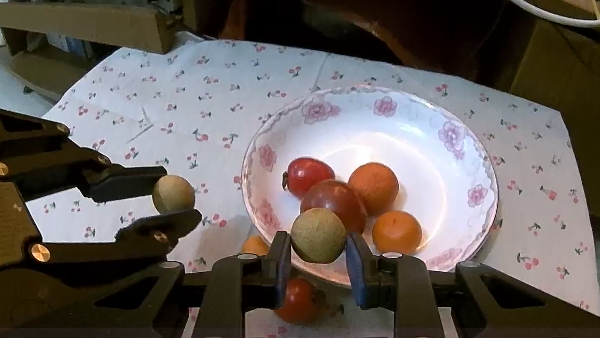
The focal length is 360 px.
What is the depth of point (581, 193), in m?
0.264
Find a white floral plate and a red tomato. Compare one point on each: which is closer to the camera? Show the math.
White floral plate: pixel (352, 126), depth ≈ 30.1 cm
Red tomato: pixel (303, 172), depth ≈ 24.2 cm
Depths: 24.2 < 30.1
Answer: red tomato
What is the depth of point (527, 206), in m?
0.257
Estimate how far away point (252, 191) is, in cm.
23.3
